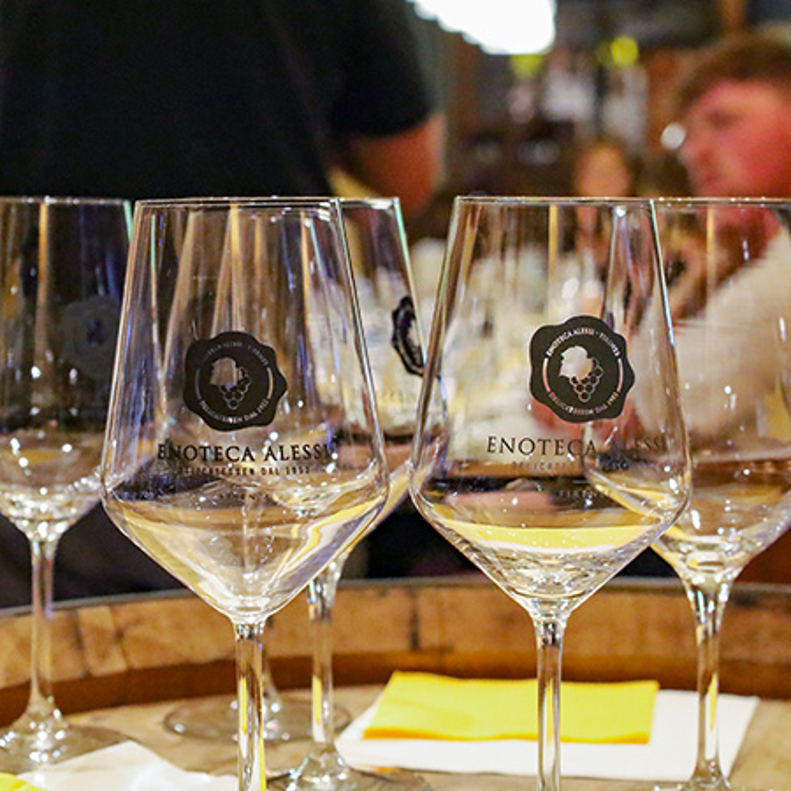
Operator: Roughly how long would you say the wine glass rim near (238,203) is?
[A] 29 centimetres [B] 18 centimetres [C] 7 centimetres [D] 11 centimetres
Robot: [C]
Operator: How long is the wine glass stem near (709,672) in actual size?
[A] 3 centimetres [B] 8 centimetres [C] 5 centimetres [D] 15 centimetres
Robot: [B]
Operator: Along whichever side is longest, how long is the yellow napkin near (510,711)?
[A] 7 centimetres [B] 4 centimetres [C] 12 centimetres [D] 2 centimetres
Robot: [C]
